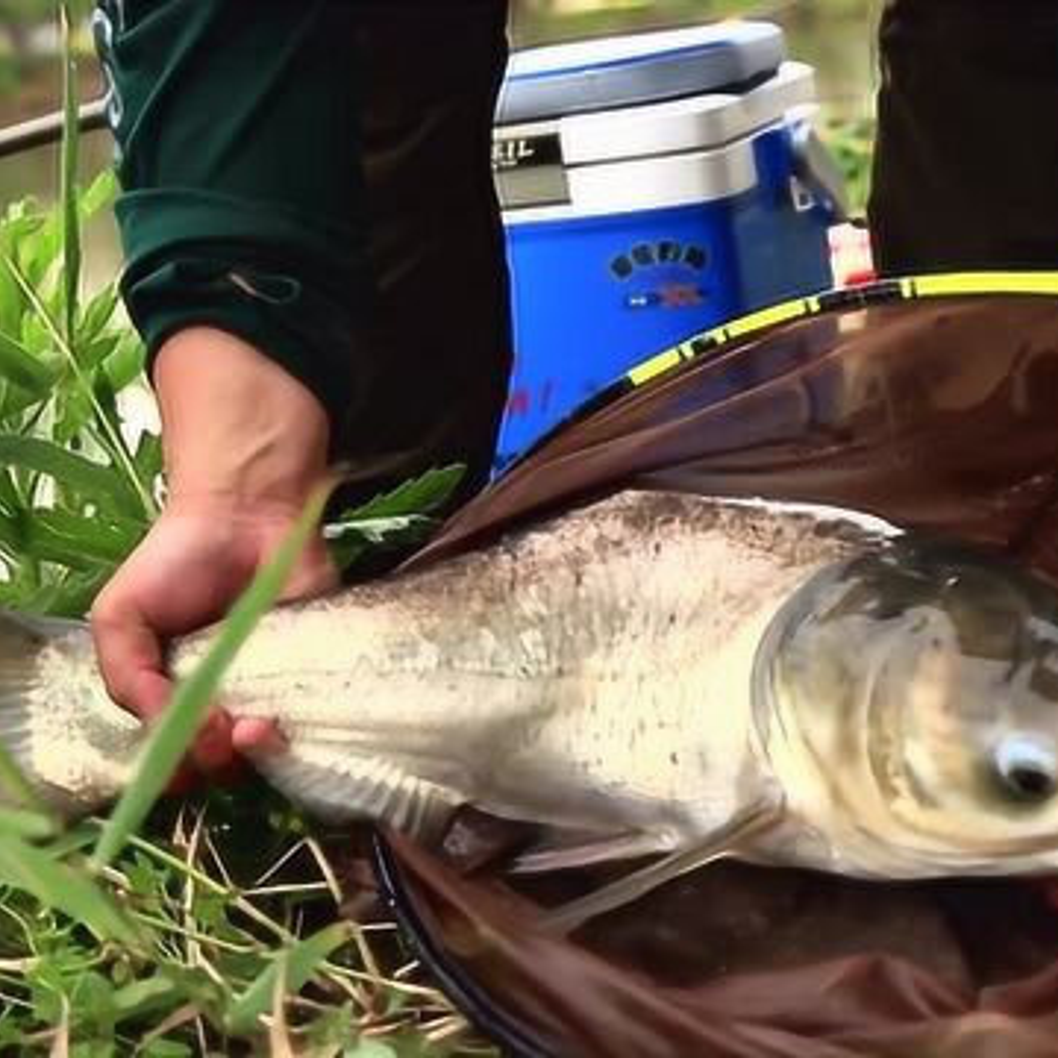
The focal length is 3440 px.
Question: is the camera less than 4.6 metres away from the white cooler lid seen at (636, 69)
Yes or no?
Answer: yes

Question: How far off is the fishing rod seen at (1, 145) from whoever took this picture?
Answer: roughly 2.34 metres

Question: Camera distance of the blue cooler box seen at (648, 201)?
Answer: roughly 2.13 metres

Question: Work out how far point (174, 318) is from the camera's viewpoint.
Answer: roughly 1.60 metres

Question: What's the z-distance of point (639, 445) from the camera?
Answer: roughly 1.66 metres

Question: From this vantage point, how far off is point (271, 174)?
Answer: roughly 1.61 metres

